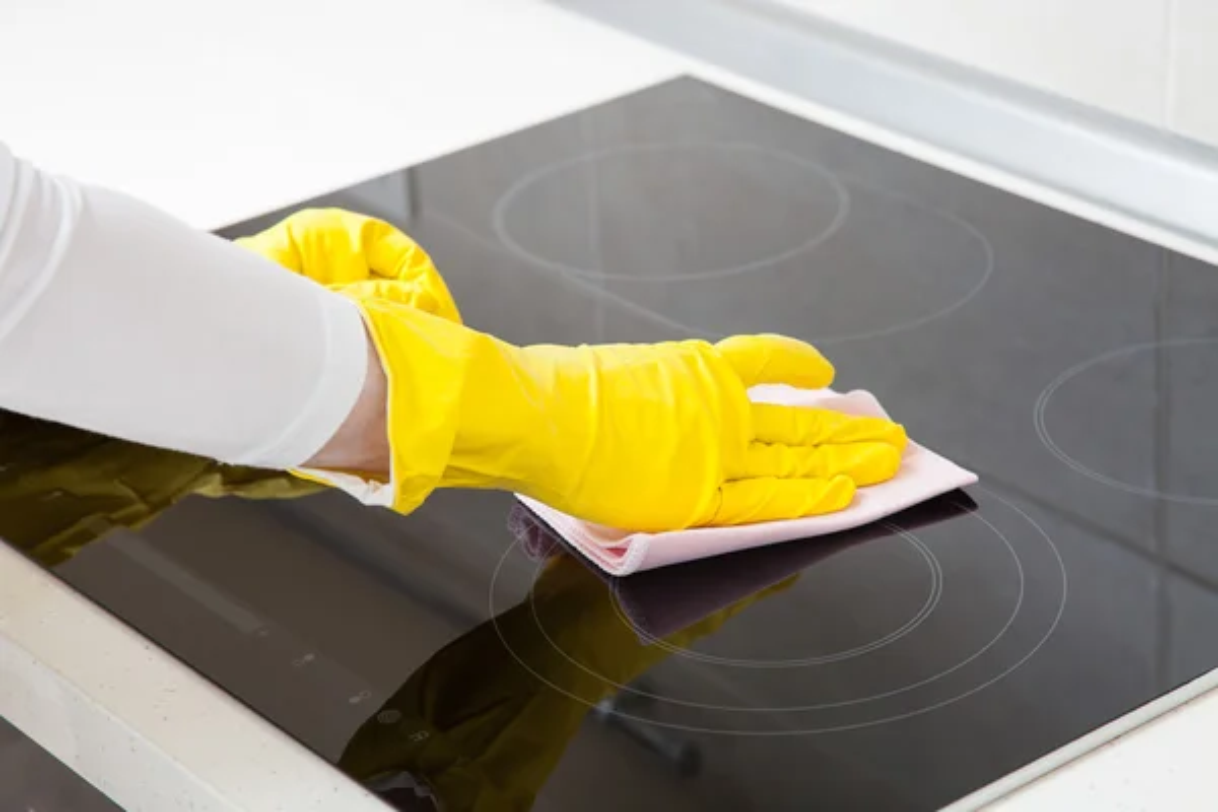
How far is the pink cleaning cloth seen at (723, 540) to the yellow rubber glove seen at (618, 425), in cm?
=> The estimated distance from the yellow rubber glove seen at (618, 425) to the pink cleaning cloth seen at (723, 540) is 7.4 cm.
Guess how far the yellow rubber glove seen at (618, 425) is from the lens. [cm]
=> The estimated depth of the yellow rubber glove seen at (618, 425) from the camera is 142.3 cm.
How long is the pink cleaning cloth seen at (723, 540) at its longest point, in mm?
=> Measured end to end, the pink cleaning cloth seen at (723, 540) is approximately 191 mm.
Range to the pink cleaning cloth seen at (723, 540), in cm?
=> Seen from the camera, the pink cleaning cloth seen at (723, 540) lies at a depth of 141.8 cm.
